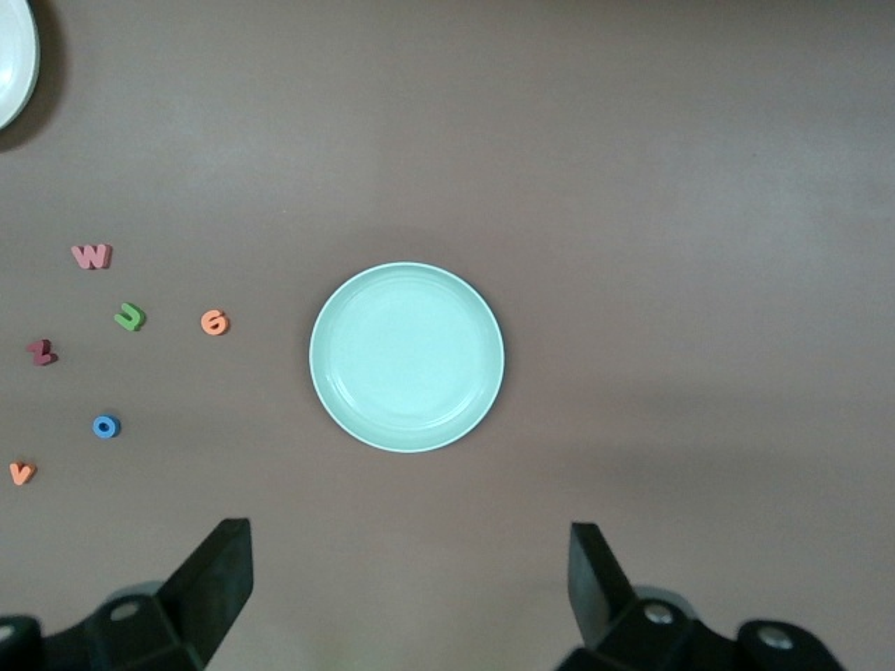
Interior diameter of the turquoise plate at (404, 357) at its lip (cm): 18.8
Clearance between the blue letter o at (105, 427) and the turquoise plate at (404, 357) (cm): 23.1
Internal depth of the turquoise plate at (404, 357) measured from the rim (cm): 1.8
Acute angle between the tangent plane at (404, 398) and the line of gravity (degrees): 89
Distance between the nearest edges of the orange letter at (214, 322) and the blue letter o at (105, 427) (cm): 14.7
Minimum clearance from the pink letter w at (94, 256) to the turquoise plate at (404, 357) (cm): 22.9
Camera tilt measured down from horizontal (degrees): 81
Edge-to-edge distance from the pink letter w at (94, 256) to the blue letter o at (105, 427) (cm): 15.9
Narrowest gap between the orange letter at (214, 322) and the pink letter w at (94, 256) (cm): 11.2
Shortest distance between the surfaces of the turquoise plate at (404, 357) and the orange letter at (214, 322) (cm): 9.4
